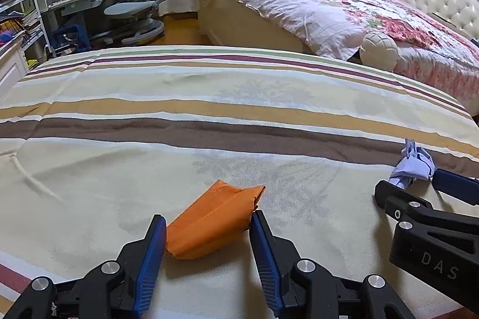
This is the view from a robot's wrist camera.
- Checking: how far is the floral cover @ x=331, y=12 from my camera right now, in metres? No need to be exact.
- The depth is 0.49m.
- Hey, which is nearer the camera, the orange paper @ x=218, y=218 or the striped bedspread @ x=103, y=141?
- The orange paper, by the look of it.
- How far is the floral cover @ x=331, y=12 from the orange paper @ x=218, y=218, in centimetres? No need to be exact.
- Looks like 64cm.
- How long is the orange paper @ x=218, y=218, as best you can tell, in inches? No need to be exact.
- close to 2in
